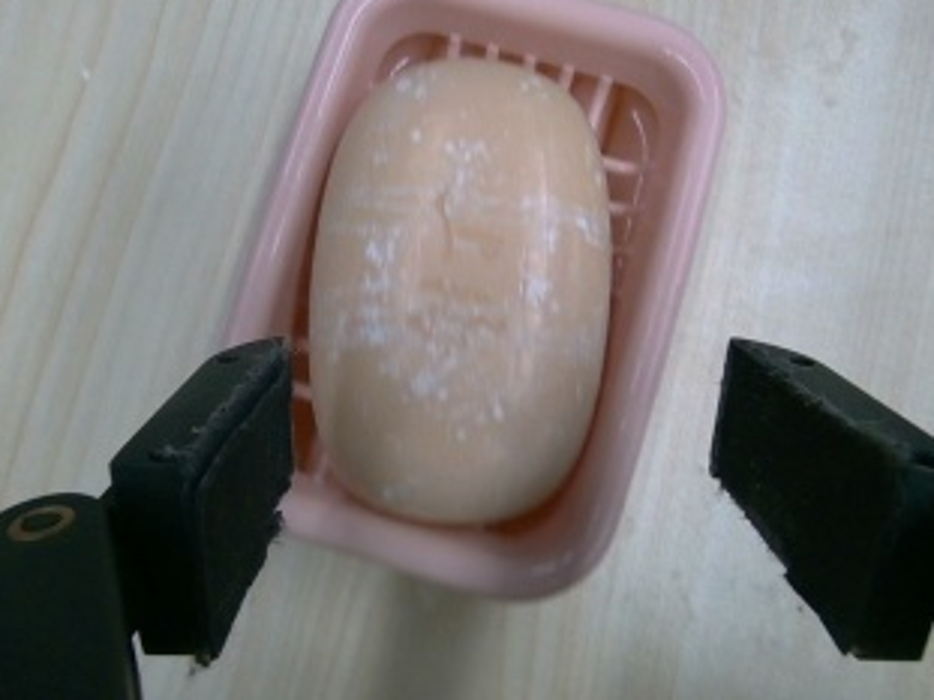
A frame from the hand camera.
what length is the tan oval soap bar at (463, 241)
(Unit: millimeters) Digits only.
89
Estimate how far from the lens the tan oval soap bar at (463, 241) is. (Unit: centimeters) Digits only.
11.8
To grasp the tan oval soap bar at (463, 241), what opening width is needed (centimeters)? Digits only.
5.6
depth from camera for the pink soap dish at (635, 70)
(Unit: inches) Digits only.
5.5
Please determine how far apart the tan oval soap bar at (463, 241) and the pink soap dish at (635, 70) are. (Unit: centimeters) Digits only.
5.9
